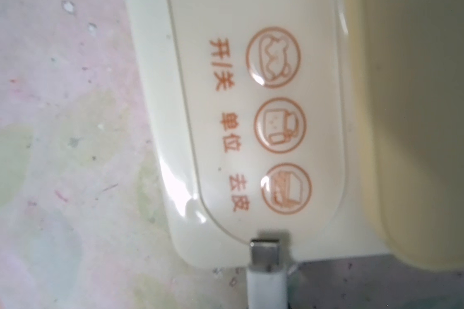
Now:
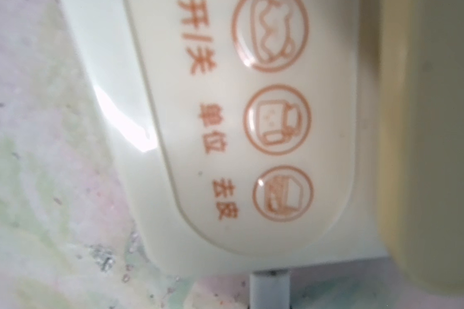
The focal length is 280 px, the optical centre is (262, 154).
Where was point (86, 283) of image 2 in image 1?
[196, 285]
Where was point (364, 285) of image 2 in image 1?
out of view
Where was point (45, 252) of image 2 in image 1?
[169, 249]
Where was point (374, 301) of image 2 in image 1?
out of view
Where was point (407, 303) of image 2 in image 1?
out of view
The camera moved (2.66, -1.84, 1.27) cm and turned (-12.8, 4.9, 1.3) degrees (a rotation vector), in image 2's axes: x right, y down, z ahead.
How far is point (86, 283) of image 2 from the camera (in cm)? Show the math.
Match in image 1: (196, 285)
Lens distortion: small, but non-square pixels can throw off triangulation
Depth by eye ≈ 9.2 cm
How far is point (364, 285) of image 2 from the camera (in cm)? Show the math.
Match in image 1: out of view, so can't triangulate
Depth by eye ≈ 9.7 cm
